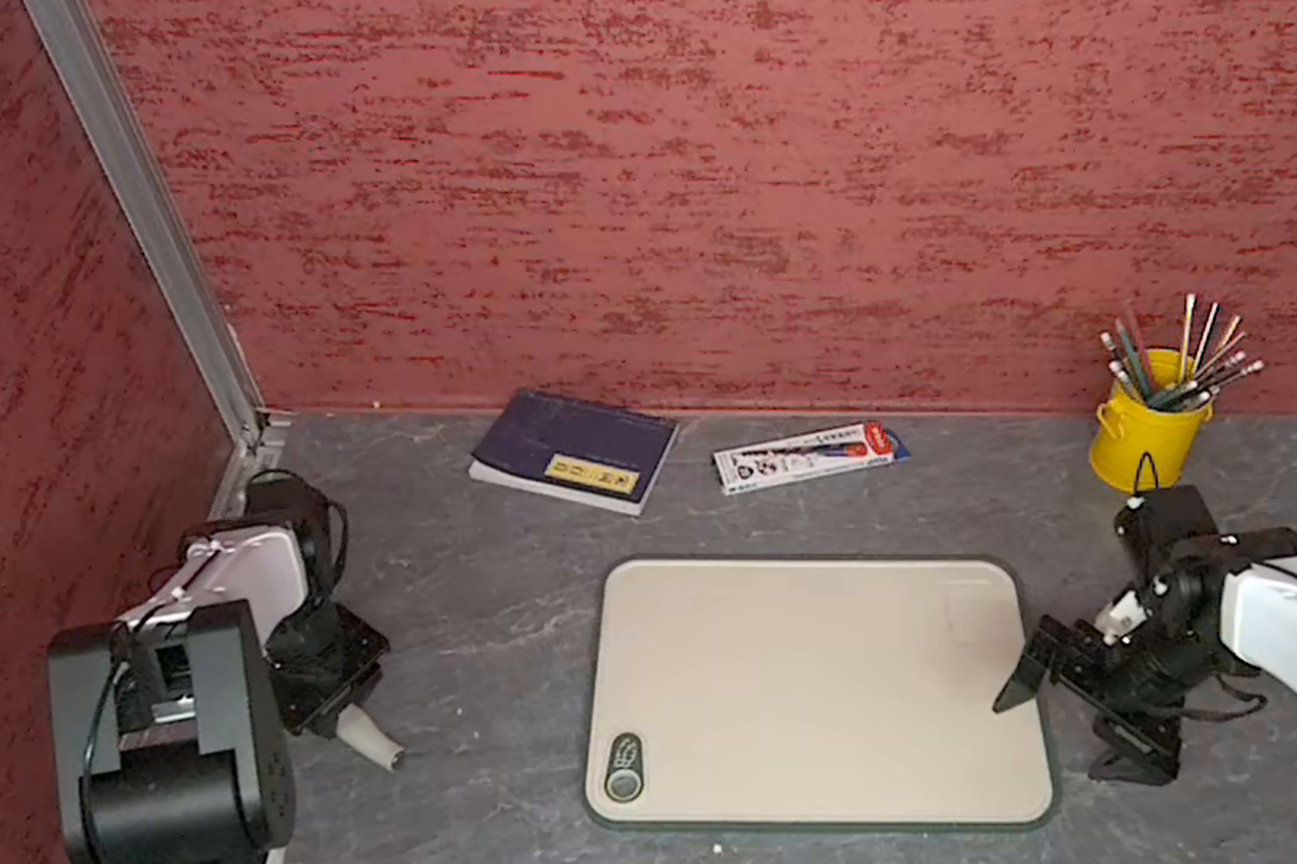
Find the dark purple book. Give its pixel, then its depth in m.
(584, 454), 1.189 m
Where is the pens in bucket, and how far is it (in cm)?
(1212, 352), 110.5 cm
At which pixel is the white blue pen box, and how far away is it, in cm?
(837, 449), 118.7 cm
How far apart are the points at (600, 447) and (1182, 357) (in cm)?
59.3
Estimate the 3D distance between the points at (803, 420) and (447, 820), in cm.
55.6
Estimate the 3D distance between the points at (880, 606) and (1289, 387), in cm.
53.8
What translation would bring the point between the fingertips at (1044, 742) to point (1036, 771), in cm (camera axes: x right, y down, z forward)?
0.7, 3.4, 5.2
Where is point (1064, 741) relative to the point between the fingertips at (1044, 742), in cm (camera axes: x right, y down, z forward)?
3.7, 1.3, 7.4
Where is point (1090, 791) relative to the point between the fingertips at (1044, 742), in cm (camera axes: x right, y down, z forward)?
5.1, 5.0, 4.8
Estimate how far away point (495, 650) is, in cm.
105.1
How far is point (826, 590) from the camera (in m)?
1.09
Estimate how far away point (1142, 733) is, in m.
0.82
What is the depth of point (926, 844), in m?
0.94
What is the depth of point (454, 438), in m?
1.22
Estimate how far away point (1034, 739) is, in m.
0.99
